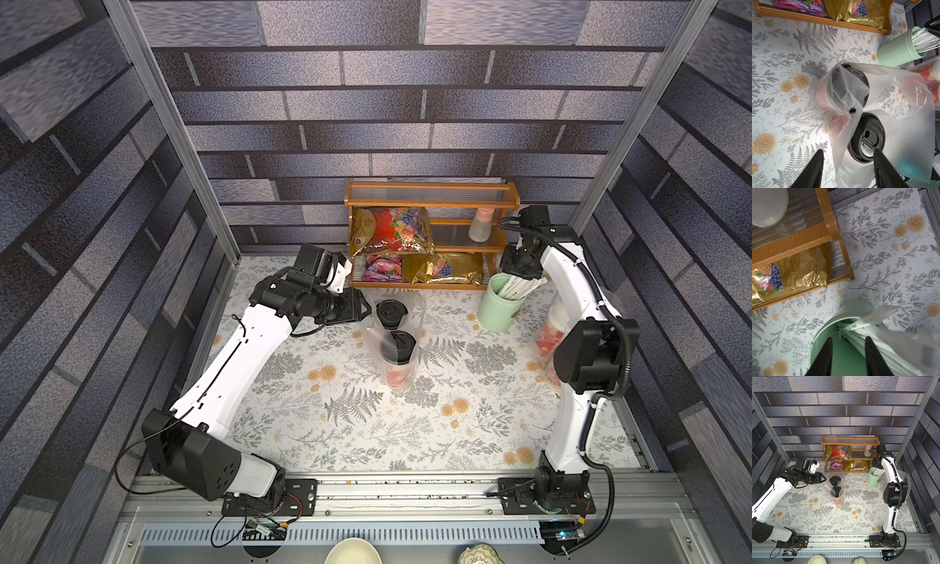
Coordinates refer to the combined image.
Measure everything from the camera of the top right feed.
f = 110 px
Relative to the end effector, the black-lidded cups at 866,139 falls on the right.
Only counting the approach direction, the black-lidded cups at 866,139 is forward of the fingertip plane by 7 cm.
